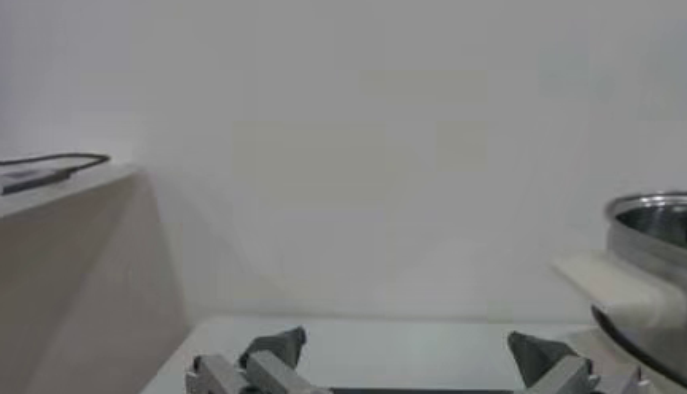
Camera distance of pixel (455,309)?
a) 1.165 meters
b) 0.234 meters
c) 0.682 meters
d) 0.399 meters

c

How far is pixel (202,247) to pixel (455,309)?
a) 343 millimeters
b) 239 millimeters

a

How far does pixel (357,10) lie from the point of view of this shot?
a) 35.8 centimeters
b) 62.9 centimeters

b

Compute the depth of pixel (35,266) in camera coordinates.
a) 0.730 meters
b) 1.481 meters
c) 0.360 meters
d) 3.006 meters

a

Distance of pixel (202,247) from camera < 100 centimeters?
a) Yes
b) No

a

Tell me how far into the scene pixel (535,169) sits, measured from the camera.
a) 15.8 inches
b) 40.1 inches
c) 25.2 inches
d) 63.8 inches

c

